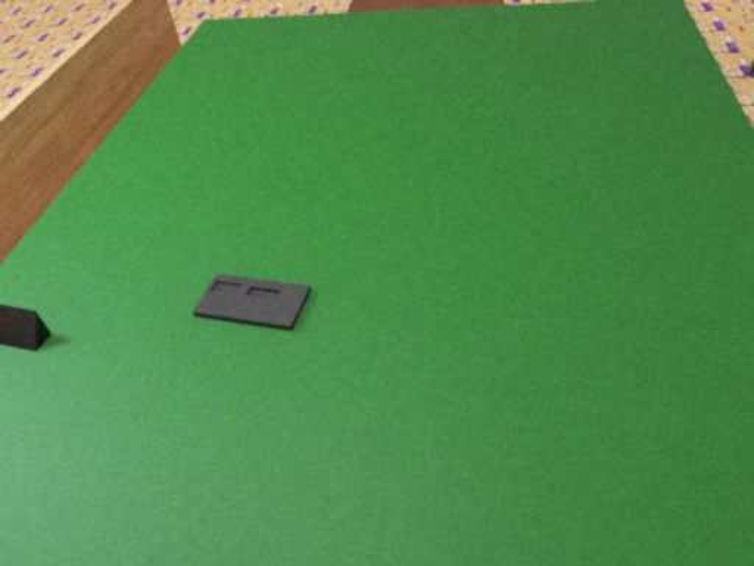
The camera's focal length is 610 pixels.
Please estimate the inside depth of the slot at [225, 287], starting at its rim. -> 0.004 meters
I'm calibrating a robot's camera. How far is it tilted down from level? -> 44 deg
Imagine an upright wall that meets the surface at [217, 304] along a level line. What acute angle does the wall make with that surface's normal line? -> 0 deg
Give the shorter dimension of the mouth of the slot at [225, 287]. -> 0.019 meters
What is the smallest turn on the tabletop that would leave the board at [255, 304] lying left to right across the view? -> 16 deg
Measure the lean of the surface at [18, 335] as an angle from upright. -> 35 deg
